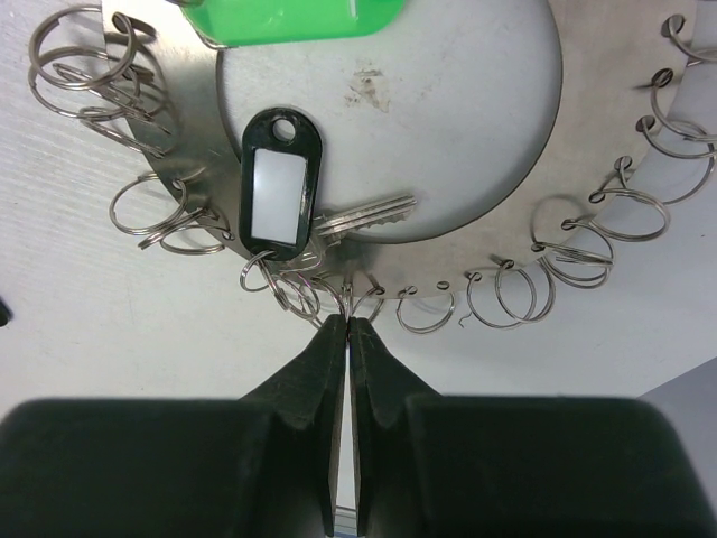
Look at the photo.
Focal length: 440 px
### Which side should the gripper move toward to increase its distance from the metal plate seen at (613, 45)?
left

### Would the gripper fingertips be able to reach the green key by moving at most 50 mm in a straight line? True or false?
false

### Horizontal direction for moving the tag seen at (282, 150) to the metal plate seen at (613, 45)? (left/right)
right

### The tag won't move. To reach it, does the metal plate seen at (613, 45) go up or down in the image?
down

